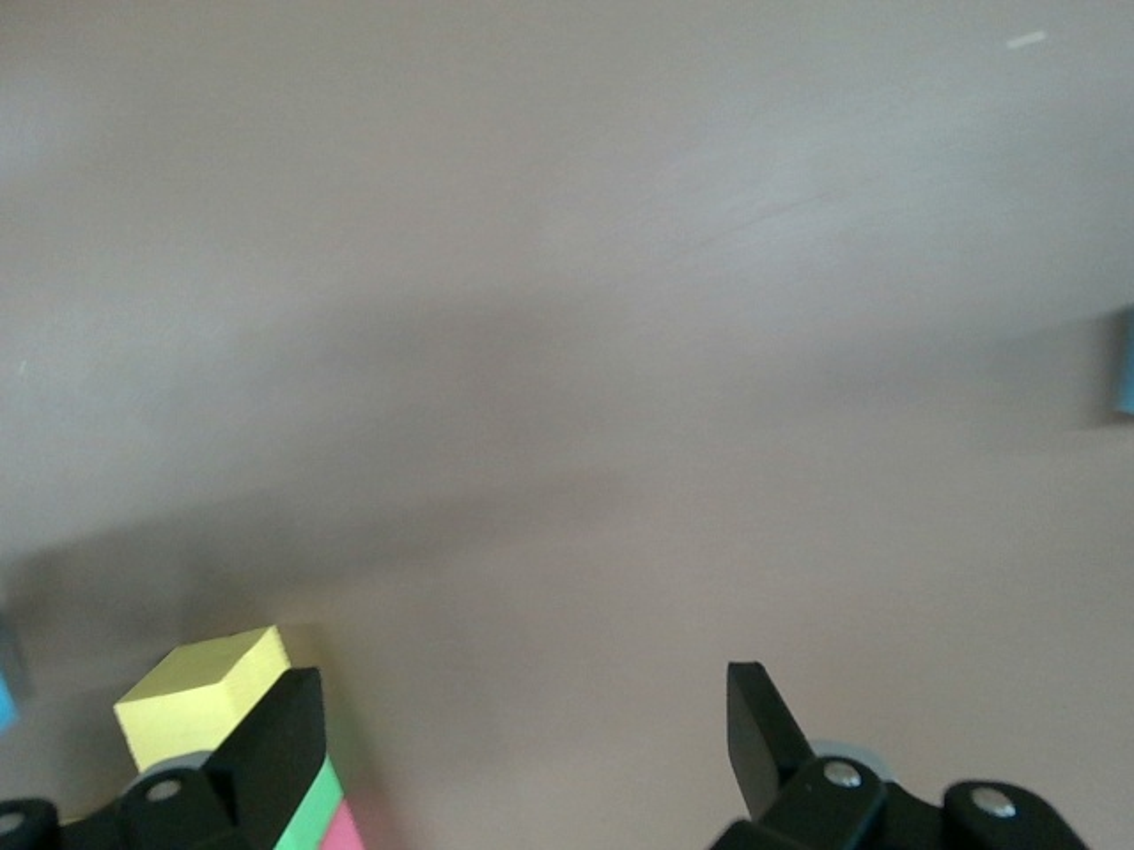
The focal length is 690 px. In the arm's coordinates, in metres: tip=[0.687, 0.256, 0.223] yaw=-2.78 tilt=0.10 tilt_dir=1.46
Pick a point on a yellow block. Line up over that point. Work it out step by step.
Yellow block: at (183, 709)
Spot straight below the gripper: (565, 454)
Gap right in the picture ≈ -0.198 m
Gap up in the picture ≈ -0.119 m
Picture right, in the arm's axes = (cos(yaw), sin(yaw)) = (cos(-2.78), sin(-2.78)) = (-0.935, -0.354)
Picture up, in the arm's axes = (-sin(yaw), cos(yaw)) = (0.354, -0.935)
Move = gap right · picture right + gap up · picture up = -0.198 · (-0.935, -0.354) + (-0.119) · (0.354, -0.935) = (0.143, 0.181) m
Goal = tip + move = (0.687, 0.256) + (0.143, 0.181) = (0.830, 0.437) m
Distance to move = √(0.143² + 0.181²) = 0.231 m
Already lined up (within 0.02 m)? 0.231 ≥ 0.02, so no
